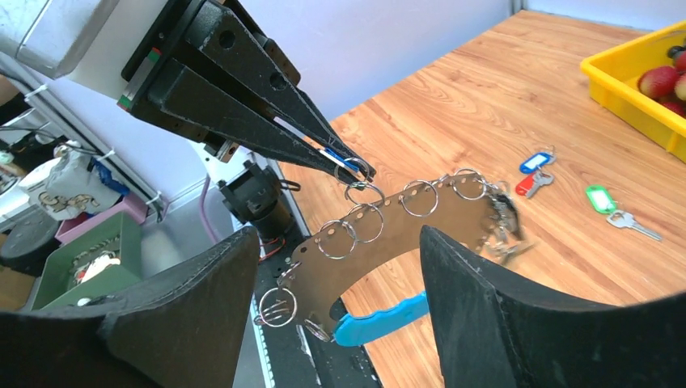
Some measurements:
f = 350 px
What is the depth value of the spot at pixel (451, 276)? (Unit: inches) Roughly 4.0 in from the viewpoint.
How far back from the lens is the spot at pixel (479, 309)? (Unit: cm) I'd say 8.2 cm.
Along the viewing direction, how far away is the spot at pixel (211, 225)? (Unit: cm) I'd estimate 71.2 cm.
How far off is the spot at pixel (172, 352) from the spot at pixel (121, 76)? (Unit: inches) Just about 4.9 in.
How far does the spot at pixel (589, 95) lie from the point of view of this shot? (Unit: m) 0.562 m from the camera.
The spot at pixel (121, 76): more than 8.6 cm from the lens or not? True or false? True.
